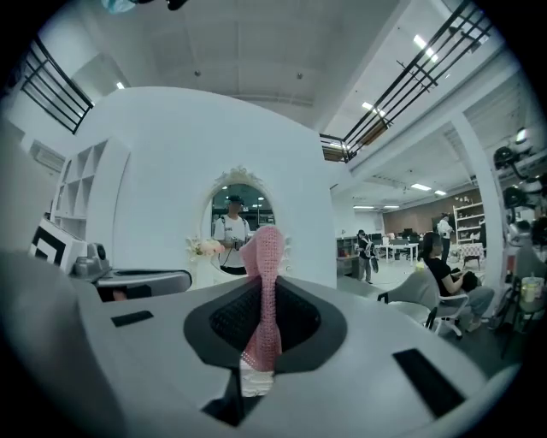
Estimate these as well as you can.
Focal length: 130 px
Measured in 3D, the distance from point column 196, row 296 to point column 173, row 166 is 105.4 centimetres.
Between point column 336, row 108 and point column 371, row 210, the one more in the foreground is point column 336, row 108.
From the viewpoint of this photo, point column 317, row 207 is 88.5 centimetres away.
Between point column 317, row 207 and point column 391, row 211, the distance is 554.7 centimetres.
